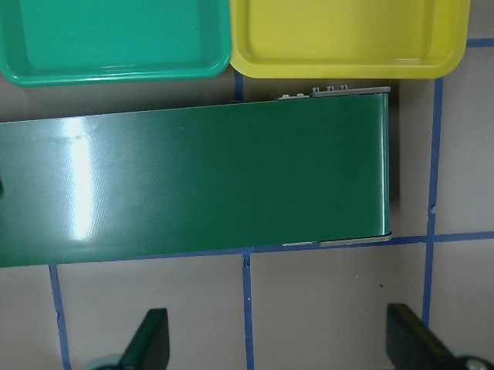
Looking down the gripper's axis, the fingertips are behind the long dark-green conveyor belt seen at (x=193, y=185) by 21.5 cm.
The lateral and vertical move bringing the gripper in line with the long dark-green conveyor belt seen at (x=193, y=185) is 7.0 cm left and 3.8 cm up.
